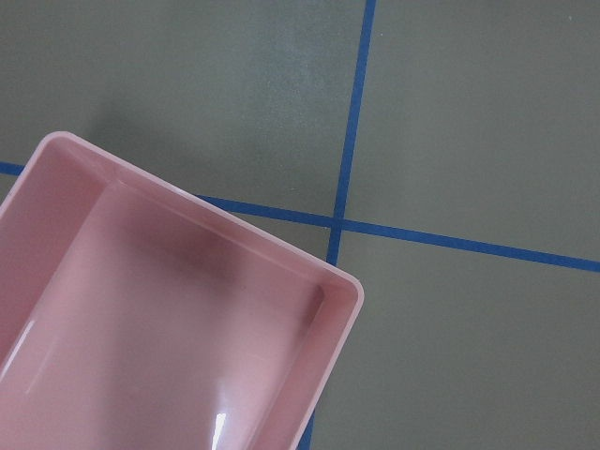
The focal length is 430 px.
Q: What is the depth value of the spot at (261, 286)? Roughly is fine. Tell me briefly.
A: Its depth is about 39 centimeters.
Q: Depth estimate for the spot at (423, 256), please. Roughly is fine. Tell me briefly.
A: About 41 centimeters from the camera.
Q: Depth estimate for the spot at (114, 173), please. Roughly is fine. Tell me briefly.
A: About 34 centimeters.
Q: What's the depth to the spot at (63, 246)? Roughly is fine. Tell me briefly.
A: Roughly 37 centimeters.
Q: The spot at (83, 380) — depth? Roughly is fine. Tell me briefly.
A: Estimated at 36 centimeters.
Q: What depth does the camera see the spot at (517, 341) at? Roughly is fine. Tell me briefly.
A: Depth: 40 centimeters.
